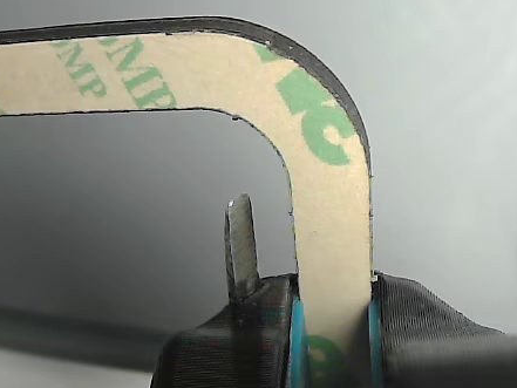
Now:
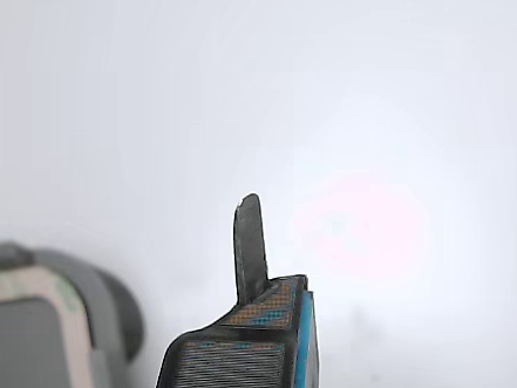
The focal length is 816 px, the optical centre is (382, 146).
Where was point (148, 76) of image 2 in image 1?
out of view
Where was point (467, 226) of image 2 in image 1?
out of view
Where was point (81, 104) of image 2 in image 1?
out of view
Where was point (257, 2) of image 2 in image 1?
out of view
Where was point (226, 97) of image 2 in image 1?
out of view
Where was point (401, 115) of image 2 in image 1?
out of view
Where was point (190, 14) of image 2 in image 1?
out of view
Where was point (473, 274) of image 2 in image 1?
out of view
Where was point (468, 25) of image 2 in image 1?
out of view
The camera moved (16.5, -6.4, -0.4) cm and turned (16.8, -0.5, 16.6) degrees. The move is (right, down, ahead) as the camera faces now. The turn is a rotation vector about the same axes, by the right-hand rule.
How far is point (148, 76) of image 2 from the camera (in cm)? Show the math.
Same point in image 1: out of view, so can't triangulate
Depth ≈ 36.9 cm
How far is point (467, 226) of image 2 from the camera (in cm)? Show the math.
Same point in image 1: out of view, so can't triangulate
Depth ≈ 35.8 cm
